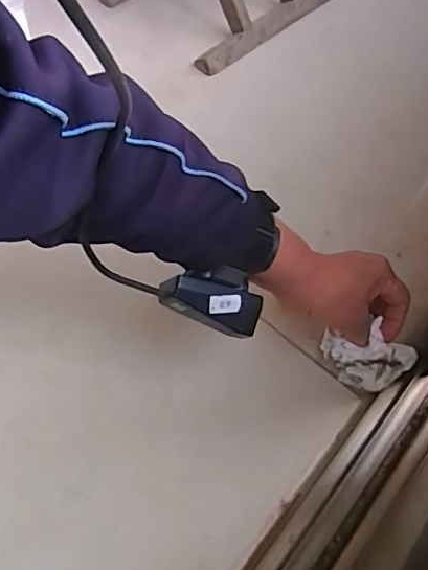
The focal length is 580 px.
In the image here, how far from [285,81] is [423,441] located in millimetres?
468

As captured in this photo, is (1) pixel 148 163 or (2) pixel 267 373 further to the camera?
(2) pixel 267 373

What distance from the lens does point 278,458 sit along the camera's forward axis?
0.500 metres

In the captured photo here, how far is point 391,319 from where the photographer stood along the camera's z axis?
50.6 cm

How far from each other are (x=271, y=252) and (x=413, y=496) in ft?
0.758

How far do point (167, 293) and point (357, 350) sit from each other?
0.198m

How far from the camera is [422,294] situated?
0.583 m

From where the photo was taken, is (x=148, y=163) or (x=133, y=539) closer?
(x=148, y=163)

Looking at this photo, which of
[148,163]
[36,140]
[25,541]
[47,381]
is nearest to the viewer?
[36,140]

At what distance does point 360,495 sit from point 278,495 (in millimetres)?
65

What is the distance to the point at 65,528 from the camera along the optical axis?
0.461 meters

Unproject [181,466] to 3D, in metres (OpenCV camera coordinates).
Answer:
(-0.026, 0.144, 0.489)

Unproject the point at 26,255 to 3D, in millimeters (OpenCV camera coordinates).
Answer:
(-181, -29, 558)

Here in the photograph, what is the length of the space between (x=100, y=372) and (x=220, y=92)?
0.397 metres

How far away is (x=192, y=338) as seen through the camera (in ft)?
1.774

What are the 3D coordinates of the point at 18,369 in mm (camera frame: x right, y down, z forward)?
(-168, 71, 509)

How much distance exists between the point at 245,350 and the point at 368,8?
0.567 meters

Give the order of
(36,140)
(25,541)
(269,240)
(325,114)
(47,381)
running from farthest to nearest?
1. (325,114)
2. (47,381)
3. (25,541)
4. (269,240)
5. (36,140)

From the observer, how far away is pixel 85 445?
487 mm

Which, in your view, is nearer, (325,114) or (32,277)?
(32,277)

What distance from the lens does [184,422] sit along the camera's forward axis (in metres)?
0.506

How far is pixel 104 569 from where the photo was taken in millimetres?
452

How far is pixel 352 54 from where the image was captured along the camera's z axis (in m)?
0.784
